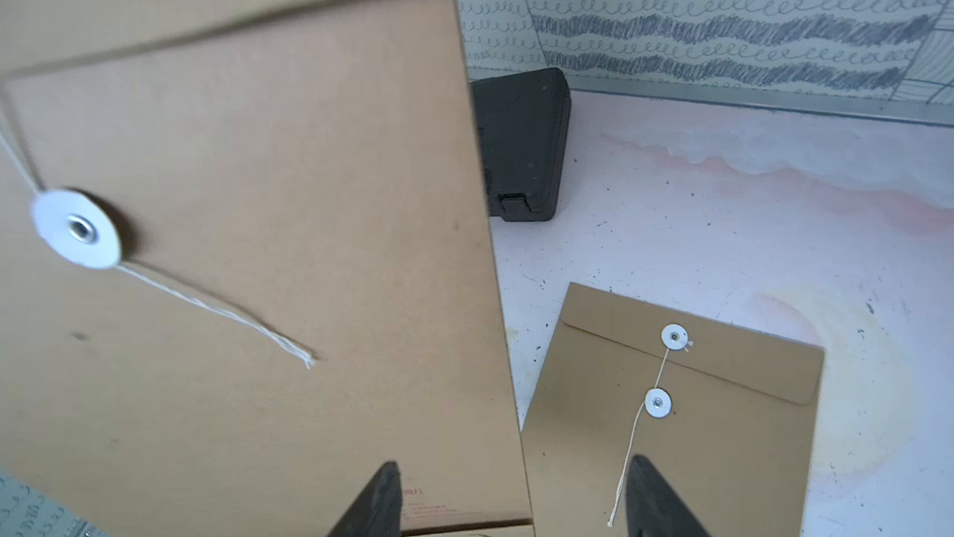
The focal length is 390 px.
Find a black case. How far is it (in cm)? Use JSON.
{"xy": [523, 104], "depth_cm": 50.6}
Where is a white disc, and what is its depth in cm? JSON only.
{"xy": [74, 223], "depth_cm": 11.6}
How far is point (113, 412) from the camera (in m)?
0.16
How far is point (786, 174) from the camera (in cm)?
41.6
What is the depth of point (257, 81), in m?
0.10
